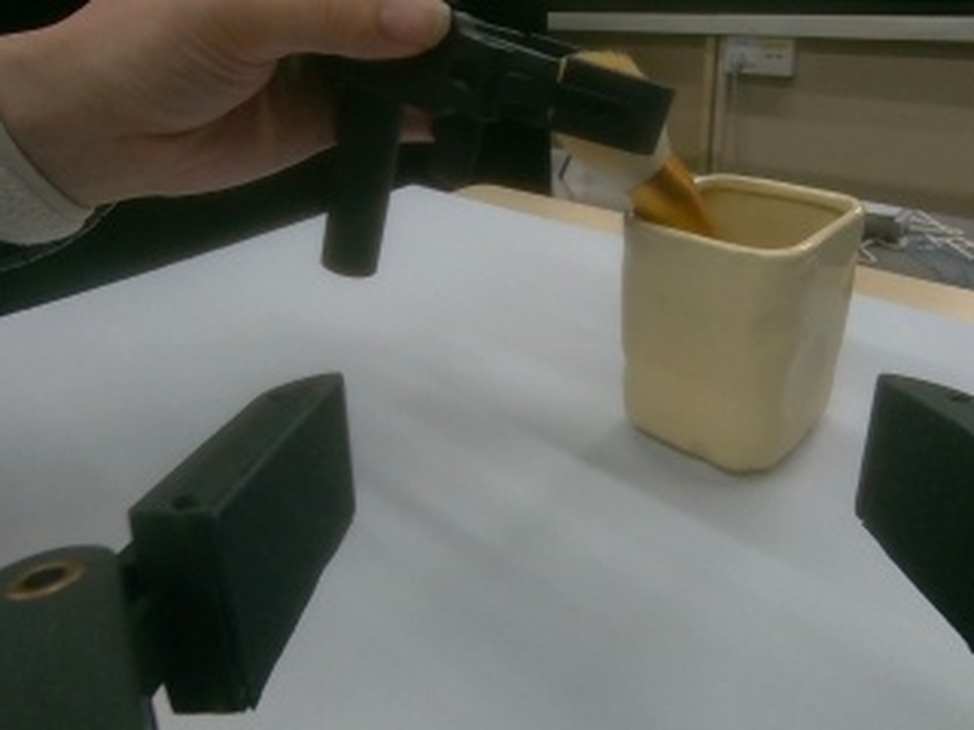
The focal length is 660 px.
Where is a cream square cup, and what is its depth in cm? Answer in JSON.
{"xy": [735, 299], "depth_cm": 25.0}
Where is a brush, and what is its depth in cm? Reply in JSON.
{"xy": [655, 174], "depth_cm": 26.5}
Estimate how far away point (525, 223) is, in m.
0.60
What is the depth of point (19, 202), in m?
0.24
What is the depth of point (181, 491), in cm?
6.6
